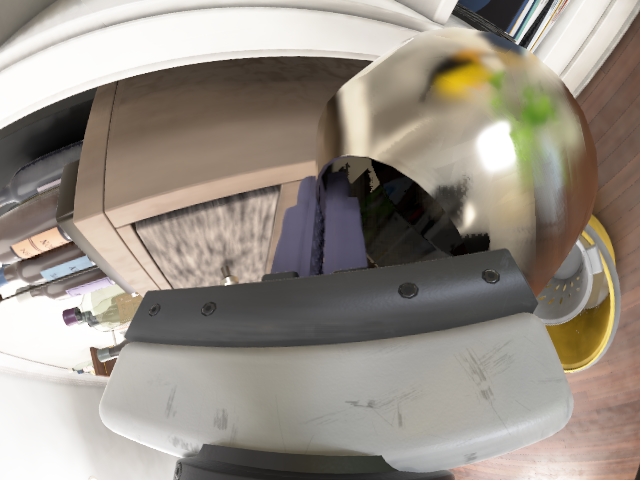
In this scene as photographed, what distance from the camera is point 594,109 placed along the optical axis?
0.375 metres

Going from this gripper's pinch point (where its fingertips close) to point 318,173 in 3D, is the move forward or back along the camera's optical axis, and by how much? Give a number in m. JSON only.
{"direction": "back", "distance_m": 0.041}

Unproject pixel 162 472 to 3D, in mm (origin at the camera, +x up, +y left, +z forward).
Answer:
(-3050, 2066, 2257)

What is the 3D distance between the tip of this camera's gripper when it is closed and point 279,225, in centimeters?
16.7

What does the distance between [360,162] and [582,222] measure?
0.448ft

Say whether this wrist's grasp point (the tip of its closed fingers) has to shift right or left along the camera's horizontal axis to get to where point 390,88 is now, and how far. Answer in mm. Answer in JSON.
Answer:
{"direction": "right", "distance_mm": 18}

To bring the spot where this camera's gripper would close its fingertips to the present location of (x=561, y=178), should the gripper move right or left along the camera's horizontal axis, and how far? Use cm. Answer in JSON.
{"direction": "right", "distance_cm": 6.8}

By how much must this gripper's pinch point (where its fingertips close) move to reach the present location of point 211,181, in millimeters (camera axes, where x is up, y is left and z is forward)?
(17, 88, 49)

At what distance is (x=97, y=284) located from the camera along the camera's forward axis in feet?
0.917

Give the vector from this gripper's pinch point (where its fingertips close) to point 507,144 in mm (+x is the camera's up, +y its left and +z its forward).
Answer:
(-3, -46, -92)

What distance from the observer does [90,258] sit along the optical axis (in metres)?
0.221

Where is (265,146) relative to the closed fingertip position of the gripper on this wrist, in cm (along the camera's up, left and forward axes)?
(5.4, 5.2, 7.9)

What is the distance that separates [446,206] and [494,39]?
0.076 metres

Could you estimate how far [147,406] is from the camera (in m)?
0.045

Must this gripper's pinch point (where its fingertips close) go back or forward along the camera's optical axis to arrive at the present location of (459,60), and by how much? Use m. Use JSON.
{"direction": "back", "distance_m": 0.083}

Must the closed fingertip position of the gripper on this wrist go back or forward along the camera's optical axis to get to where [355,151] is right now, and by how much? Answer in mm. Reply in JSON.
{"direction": "back", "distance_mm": 65}

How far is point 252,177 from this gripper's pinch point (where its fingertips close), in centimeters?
9.3

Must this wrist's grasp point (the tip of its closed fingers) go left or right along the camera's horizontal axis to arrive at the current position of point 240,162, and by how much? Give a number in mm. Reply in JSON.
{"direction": "left", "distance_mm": 69}

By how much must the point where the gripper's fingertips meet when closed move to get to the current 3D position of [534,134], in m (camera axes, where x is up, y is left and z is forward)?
(0.002, -0.056, -0.094)

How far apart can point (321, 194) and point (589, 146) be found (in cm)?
12.4
